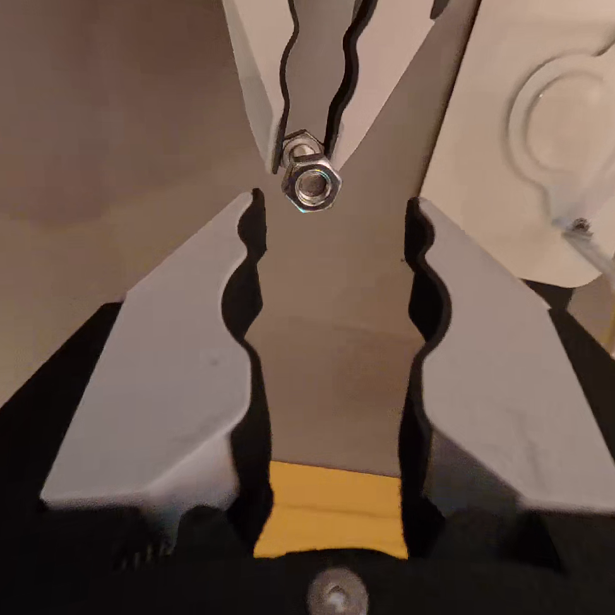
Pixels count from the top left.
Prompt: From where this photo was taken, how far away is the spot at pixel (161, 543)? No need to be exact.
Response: 0.07 meters

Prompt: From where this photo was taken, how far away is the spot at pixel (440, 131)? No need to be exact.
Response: 0.31 meters

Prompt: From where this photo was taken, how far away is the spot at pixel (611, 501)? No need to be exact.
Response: 0.06 meters

